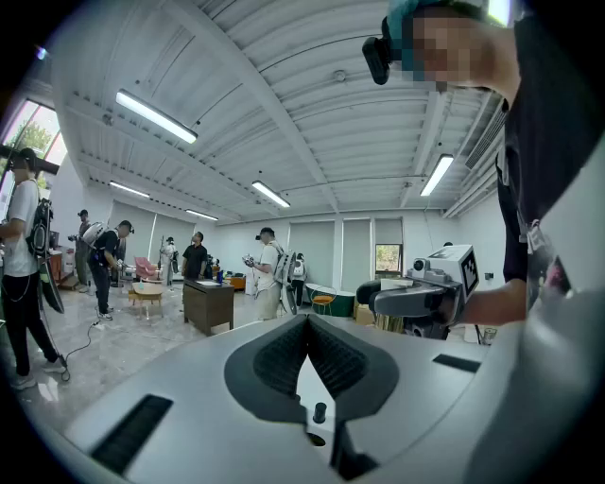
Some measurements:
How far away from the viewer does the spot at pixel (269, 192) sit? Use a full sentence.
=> Looking through the camera, the spot at pixel (269, 192) is about 2823 mm away.
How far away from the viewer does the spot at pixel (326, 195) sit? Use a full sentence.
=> Looking through the camera, the spot at pixel (326, 195) is about 3092 mm away.
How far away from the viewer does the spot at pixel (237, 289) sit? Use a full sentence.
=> Looking through the camera, the spot at pixel (237, 289) is about 5169 mm away.
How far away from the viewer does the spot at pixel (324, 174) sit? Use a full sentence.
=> Looking through the camera, the spot at pixel (324, 174) is about 2667 mm away.
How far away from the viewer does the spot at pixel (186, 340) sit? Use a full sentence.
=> Looking through the camera, the spot at pixel (186, 340) is about 1361 mm away.
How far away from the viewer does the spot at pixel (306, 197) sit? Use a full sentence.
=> Looking through the camera, the spot at pixel (306, 197) is about 3701 mm away.
